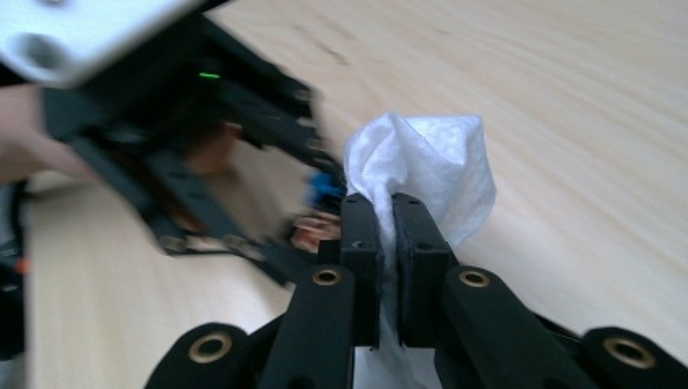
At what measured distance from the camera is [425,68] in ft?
0.871

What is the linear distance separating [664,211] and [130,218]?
30.6 centimetres

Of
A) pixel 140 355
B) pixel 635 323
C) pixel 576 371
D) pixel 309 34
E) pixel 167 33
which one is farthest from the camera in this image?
pixel 309 34

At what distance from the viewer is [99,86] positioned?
113 millimetres

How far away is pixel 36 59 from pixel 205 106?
0.064 m

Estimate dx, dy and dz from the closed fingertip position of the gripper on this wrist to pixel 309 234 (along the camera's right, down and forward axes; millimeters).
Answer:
(-24, 11, 45)

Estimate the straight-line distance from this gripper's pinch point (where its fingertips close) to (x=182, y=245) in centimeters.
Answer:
7.5

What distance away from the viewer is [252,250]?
139mm

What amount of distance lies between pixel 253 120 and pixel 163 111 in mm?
34

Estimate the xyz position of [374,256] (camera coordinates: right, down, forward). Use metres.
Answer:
(0.006, 0.013, 0.071)

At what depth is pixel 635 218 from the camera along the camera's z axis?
171 millimetres

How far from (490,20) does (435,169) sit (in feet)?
0.821

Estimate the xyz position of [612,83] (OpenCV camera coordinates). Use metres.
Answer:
(0.171, -0.071, 0.222)

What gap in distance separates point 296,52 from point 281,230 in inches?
7.19

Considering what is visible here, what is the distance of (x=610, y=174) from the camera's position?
187mm

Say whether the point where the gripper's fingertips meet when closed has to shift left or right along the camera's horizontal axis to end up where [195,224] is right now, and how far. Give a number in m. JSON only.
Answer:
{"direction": "left", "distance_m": 0.067}

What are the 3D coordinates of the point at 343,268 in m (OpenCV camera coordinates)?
(0.000, 0.015, 0.069)

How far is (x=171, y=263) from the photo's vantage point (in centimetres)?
20.8

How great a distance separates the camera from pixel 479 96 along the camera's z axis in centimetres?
23.8

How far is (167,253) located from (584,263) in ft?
0.600

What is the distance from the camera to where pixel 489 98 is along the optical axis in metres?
0.236

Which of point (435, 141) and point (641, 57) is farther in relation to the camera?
point (641, 57)

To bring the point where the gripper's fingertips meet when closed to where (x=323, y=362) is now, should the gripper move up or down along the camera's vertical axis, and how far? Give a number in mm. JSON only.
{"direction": "down", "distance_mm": 16}

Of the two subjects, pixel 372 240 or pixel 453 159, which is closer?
pixel 372 240

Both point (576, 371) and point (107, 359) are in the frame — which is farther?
point (107, 359)

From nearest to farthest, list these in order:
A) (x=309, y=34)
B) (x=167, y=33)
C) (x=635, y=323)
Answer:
(x=167, y=33)
(x=635, y=323)
(x=309, y=34)

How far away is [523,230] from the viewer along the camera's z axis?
0.585ft
